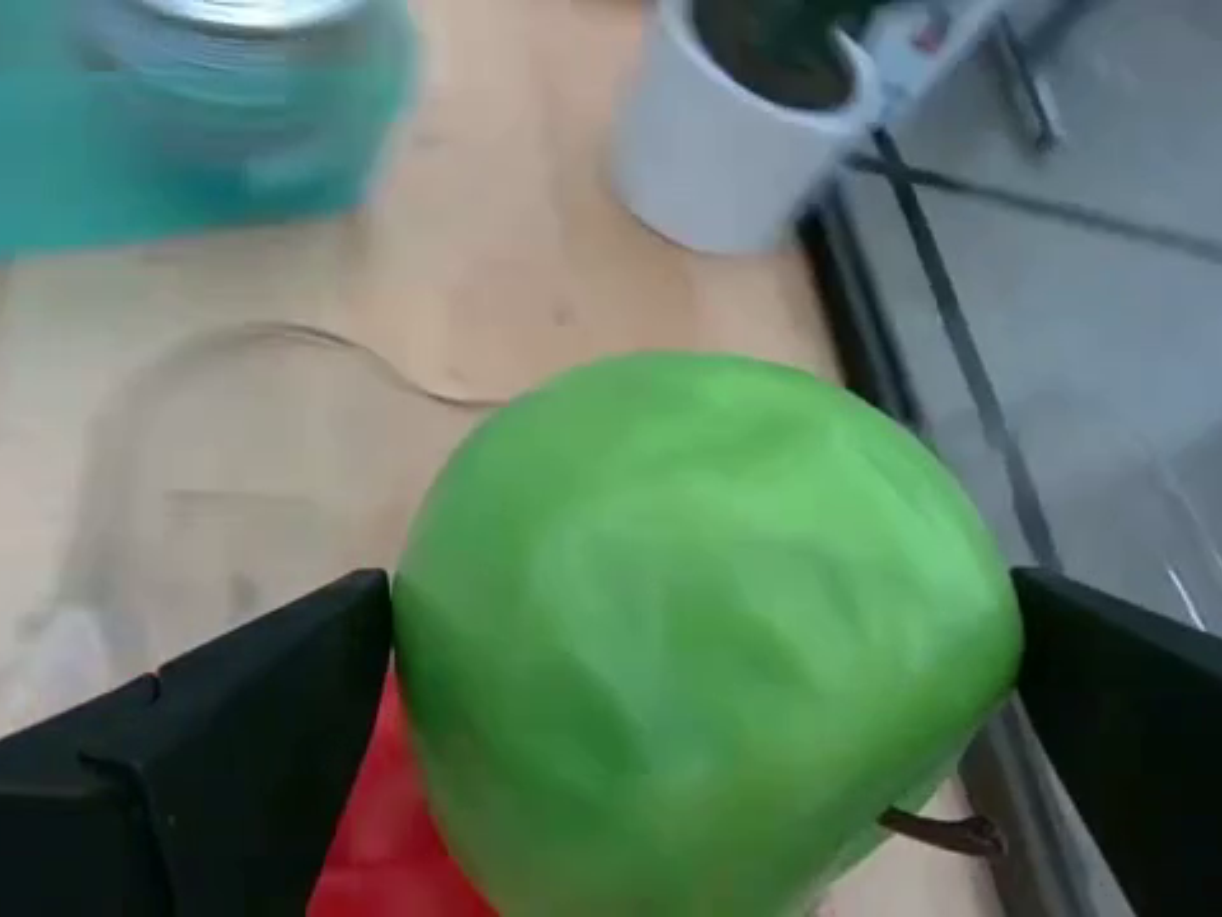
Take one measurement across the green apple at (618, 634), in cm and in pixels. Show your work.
True size ≈ 7.1 cm
Edge pixels: (395, 634), (1022, 634)
Size in pixels = 1022 − 395 = 627 px
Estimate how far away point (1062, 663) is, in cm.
9.2
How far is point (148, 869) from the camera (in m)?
0.061
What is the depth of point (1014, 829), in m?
0.255
